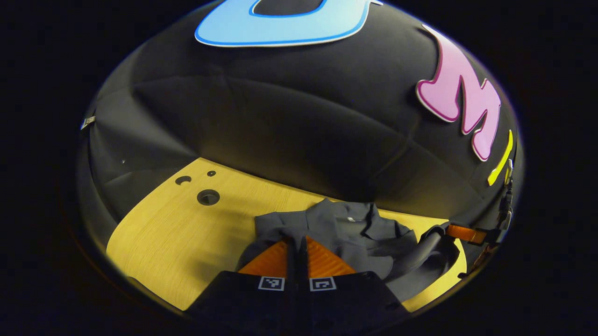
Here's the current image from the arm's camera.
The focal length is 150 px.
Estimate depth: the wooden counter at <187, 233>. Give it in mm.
It's about 193 mm away.

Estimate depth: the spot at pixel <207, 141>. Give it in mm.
It's about 298 mm away.

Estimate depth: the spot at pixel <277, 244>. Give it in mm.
It's about 119 mm away.

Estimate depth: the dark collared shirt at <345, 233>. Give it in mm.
It's about 292 mm away.

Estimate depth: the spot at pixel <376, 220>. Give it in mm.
It's about 322 mm away.

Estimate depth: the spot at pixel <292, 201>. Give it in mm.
It's about 340 mm away.

